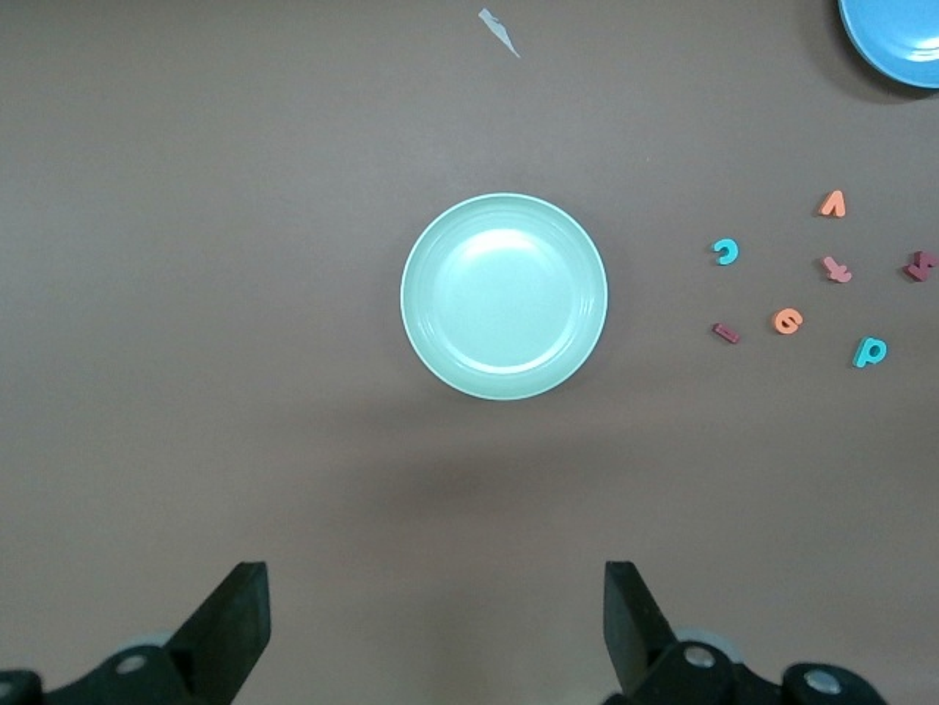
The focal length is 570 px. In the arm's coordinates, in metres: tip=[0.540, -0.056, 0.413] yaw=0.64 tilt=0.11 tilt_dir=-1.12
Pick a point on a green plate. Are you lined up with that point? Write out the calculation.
Green plate: pixel (503, 282)
Spot straight below the gripper: (471, 342)
Gap right in the image ≈ 0.034 m
Gap up in the image ≈ 0.059 m
Image right, in the arm's axes = (cos(yaw), sin(yaw)) = (cos(0.64), sin(0.64)) = (0.802, 0.597)
Image up, in the arm's axes = (-sin(yaw), cos(yaw)) = (-0.597, 0.802)
Move = gap right × image right + gap up × image up = 0.034 × (0.802, 0.597) + 0.059 × (-0.597, 0.802) = (-0.008, 0.068) m
Goal = tip + move = (0.540, -0.056) + (-0.008, 0.068) = (0.532, 0.012) m
Distance to move = √((-0.008)² + 0.068²) = 0.068 m
Lined up (within 0.02 m)? 0.068 ≥ 0.02, so no
